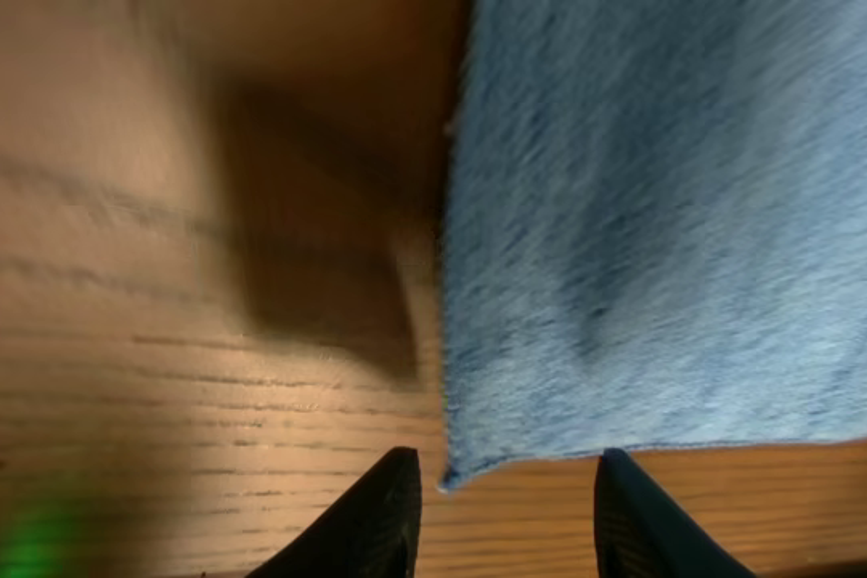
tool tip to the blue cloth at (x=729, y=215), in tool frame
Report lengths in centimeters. 4.9 cm to the right, then 3.8 cm up, then 3.4 cm forward
